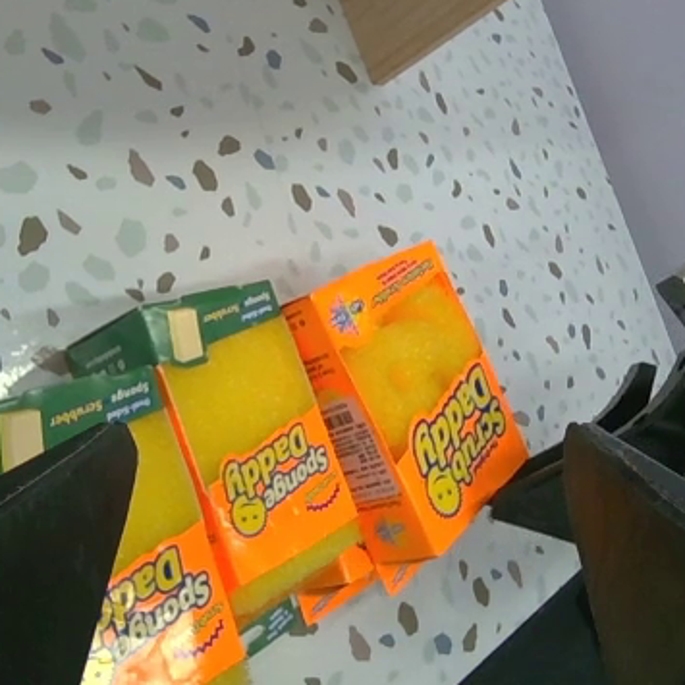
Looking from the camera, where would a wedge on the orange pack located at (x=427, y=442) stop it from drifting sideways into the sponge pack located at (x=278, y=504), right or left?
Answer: left
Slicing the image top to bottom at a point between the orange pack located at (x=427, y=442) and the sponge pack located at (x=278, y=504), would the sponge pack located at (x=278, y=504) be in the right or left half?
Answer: left
